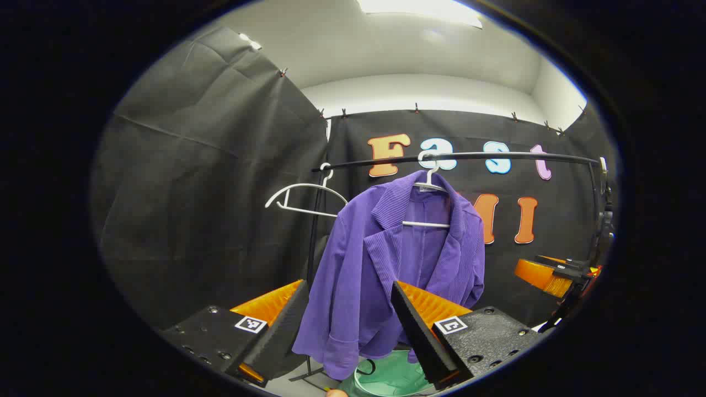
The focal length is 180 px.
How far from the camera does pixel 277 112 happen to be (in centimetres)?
65.5

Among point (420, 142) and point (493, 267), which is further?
point (420, 142)

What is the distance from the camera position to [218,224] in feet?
1.44

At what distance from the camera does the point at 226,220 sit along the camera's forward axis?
0.47m

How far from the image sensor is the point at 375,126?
3.214 feet

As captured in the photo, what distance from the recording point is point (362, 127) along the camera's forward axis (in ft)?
3.33

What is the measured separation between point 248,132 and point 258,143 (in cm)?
6.8

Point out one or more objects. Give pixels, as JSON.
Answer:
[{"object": "white hanger", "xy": [431, 186]}]

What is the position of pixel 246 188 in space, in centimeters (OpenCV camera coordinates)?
(-37.6, -4.8, 55.2)

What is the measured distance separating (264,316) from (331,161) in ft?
3.42

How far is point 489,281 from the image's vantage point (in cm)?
54.8

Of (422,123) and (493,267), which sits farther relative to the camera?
(422,123)

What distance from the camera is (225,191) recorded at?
467 mm

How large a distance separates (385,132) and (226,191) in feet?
2.88

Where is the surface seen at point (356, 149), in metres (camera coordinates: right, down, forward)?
(0.026, -0.344, 1.010)

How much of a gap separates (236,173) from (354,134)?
2.482 ft

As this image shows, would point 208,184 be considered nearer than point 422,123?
Yes

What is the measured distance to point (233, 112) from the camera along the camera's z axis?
448mm
